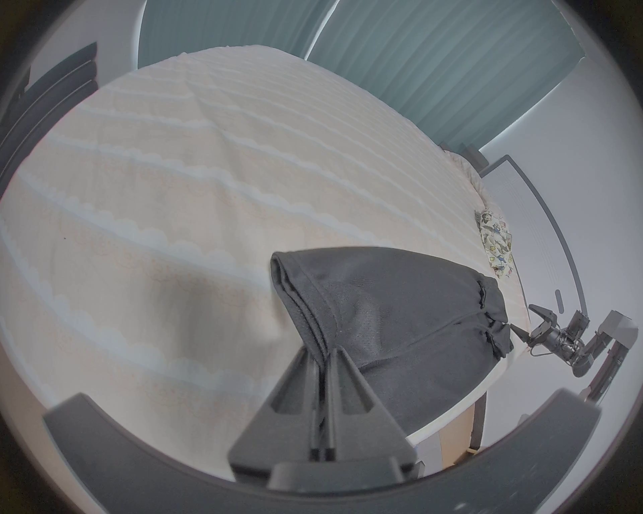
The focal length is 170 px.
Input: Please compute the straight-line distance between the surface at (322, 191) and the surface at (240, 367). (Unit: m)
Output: About 0.186 meters
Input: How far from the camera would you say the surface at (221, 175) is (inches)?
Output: About 5.6 inches
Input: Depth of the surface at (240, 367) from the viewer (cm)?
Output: About 9.4 centimeters
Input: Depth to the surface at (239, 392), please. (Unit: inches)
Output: About 3.4 inches
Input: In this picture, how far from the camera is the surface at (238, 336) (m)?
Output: About 0.102 meters
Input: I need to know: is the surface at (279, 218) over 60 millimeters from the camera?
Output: Yes
